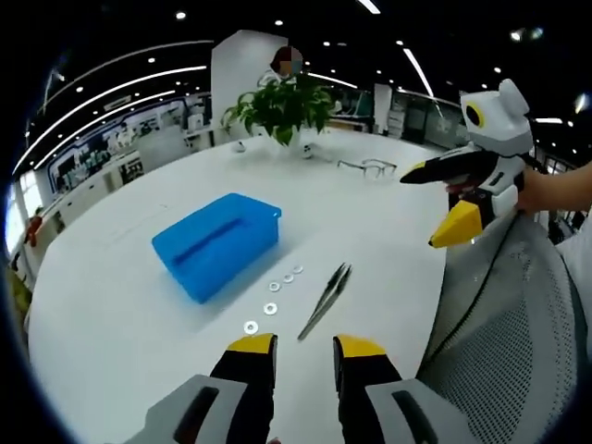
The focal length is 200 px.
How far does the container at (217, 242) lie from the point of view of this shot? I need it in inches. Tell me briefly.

The container at (217, 242) is at a depth of 11.4 inches.

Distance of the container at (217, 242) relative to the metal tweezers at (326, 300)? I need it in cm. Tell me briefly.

The metal tweezers at (326, 300) and the container at (217, 242) sit about 19.1 centimetres from each other.

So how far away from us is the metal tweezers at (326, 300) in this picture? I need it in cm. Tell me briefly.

The metal tweezers at (326, 300) appears at a camera distance of 22.0 centimetres.

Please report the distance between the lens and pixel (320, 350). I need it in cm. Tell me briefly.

Measured from the camera, pixel (320, 350) is 17.1 centimetres away.

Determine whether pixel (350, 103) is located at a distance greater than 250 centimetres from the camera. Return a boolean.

true

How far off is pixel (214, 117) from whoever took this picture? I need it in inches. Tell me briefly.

The estimated depth of pixel (214, 117) from the camera is 103.4 inches.

